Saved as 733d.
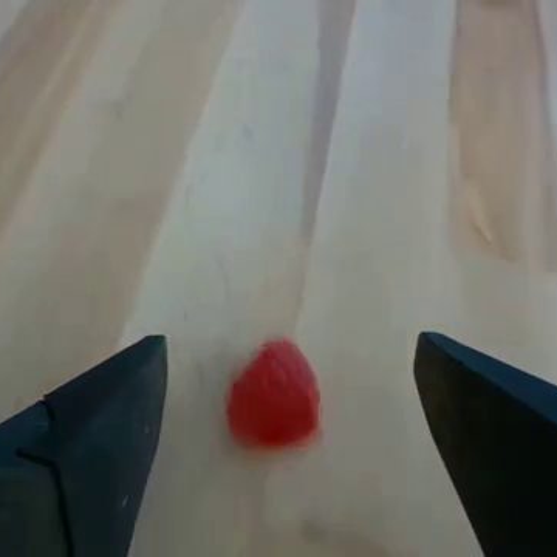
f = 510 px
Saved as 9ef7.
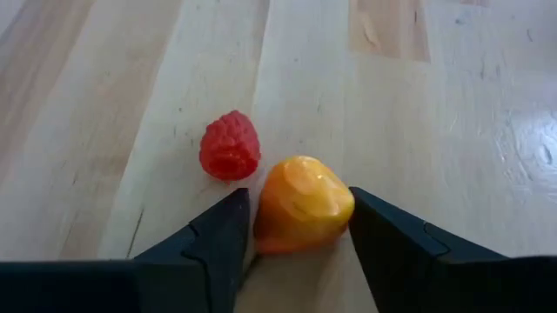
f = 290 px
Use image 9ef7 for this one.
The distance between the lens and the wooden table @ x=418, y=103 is fourteen centimetres.
